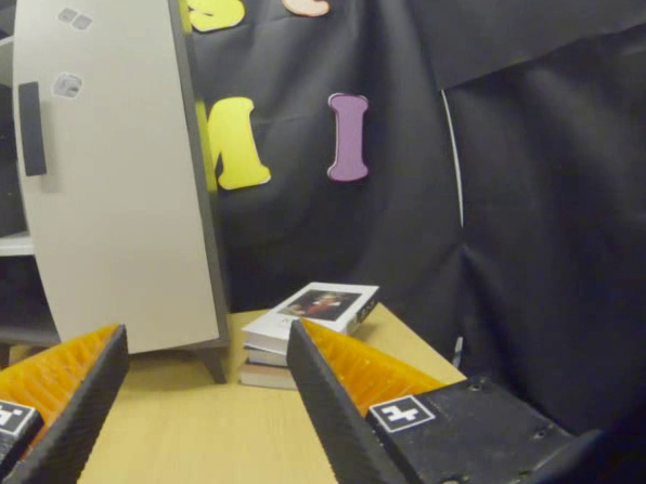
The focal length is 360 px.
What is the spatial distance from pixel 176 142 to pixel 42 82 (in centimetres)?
23.8

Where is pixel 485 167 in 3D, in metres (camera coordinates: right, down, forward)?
(0.514, -0.223, 0.967)

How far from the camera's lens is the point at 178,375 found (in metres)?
0.636

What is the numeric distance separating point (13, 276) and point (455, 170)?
1.319 meters

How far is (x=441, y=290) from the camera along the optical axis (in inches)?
47.62

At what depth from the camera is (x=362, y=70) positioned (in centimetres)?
97.8

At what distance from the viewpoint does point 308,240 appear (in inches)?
41.57

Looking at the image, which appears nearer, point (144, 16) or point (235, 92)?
point (144, 16)

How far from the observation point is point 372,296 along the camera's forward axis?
723 mm

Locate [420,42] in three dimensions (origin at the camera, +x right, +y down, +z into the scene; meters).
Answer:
(0.395, -0.714, 0.975)

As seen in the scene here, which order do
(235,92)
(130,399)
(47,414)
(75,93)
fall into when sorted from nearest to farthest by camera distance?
1. (47,414)
2. (75,93)
3. (130,399)
4. (235,92)

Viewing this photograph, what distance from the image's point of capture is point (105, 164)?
40.1 cm

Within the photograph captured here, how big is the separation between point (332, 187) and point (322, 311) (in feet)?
1.581

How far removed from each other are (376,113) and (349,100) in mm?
99

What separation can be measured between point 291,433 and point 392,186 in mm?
838

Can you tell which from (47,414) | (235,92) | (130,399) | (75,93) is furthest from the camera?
(235,92)

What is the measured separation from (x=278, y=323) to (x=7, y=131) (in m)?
0.806

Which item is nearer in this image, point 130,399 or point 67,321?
point 67,321

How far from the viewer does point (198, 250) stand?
1.618 ft

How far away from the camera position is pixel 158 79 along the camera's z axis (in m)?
0.408

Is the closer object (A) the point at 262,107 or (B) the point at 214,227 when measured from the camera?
(B) the point at 214,227

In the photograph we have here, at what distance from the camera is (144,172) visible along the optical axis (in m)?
0.431

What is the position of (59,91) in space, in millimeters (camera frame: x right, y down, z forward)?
(-361, -242, 339)
